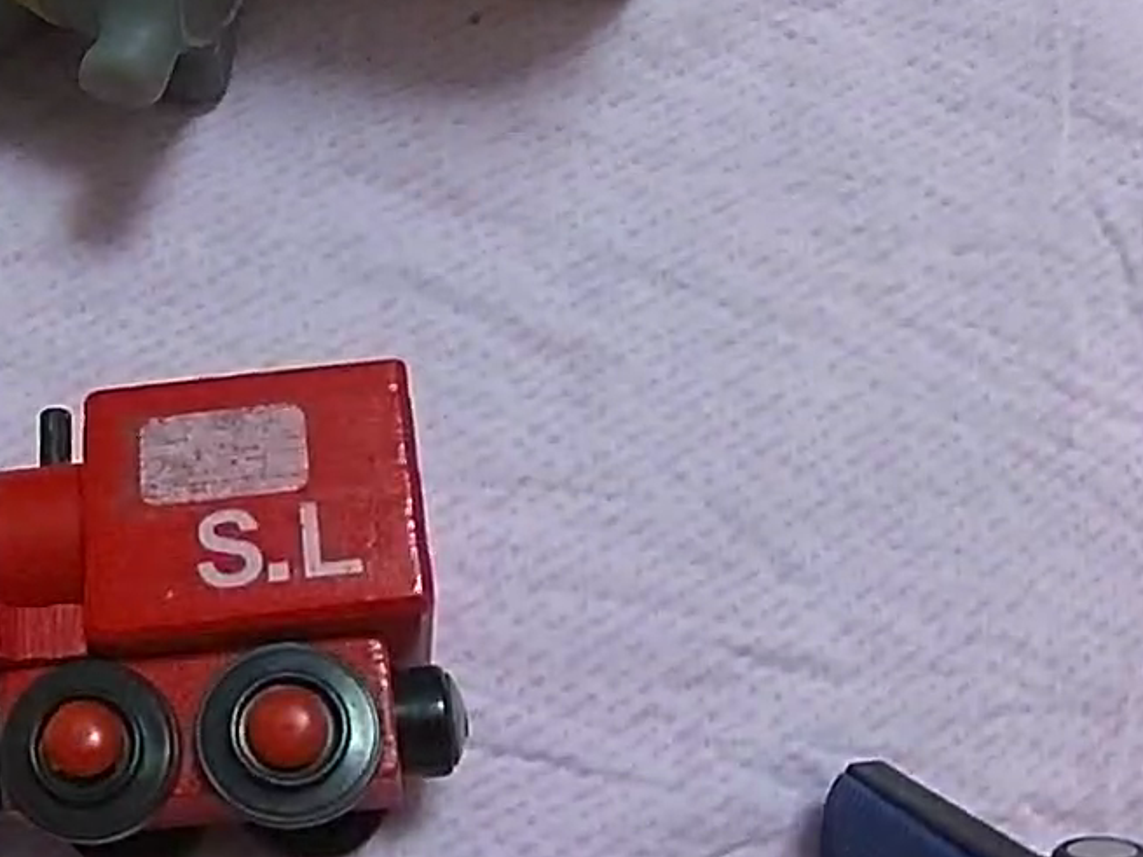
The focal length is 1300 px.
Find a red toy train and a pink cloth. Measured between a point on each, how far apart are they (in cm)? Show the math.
Red toy train: at (203, 625), depth ≈ 12.8 cm
Pink cloth: at (1105, 311), depth ≈ 17.3 cm
Gap in the image plane ≈ 13.0 cm
Depth gap = 17.3 - 12.8 = 4.5 cm
Straight-line distance = sqrt(gap in the image plane^2 + depth gap^2) = sqrt(13.0^2 + 4.5^2) = 13.8 cm
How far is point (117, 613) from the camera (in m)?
0.13
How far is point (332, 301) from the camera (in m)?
0.17
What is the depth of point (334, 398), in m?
0.14
